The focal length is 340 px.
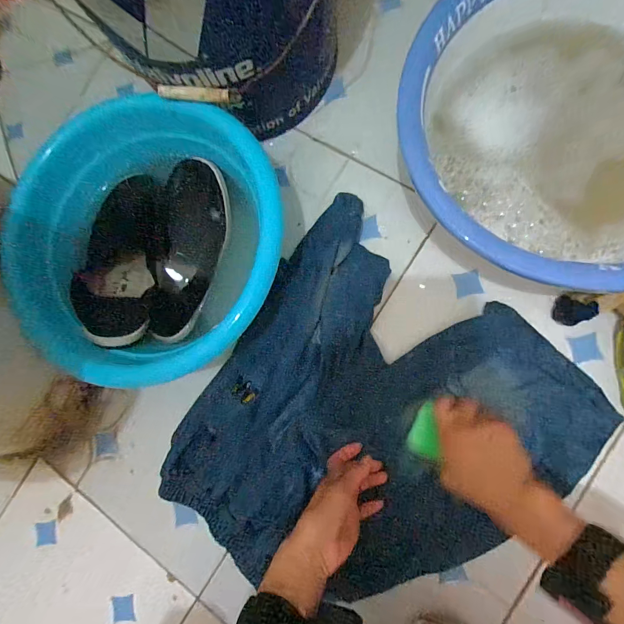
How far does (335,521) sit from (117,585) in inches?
17.65

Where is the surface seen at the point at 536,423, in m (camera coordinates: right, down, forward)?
(0.258, 0.129, 0.397)

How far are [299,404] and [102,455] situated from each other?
0.971ft

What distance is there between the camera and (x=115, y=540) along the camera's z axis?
528 mm

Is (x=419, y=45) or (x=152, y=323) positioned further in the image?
(x=152, y=323)

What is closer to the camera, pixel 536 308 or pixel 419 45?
pixel 419 45

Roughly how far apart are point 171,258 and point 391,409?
13.41 inches

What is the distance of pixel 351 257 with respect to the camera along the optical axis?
431mm

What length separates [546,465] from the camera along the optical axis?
0.386 meters

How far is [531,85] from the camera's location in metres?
0.391

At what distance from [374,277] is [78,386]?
0.428 metres

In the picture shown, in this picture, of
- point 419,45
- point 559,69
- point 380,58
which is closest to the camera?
point 419,45

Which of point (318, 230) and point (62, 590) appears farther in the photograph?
point (62, 590)

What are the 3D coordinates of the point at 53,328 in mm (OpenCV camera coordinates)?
(-299, 19, 391)

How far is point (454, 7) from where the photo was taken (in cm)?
35.0

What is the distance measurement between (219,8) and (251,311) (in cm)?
27.5

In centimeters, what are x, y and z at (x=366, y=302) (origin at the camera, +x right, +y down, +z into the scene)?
(6.9, -1.2, 43.7)

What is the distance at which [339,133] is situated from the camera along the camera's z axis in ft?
1.575

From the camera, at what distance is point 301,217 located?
0.478 metres

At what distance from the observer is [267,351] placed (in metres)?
0.434

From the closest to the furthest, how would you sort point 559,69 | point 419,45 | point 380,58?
1. point 419,45
2. point 559,69
3. point 380,58

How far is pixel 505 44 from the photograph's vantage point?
404 millimetres

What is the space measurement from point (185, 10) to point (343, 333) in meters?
0.357
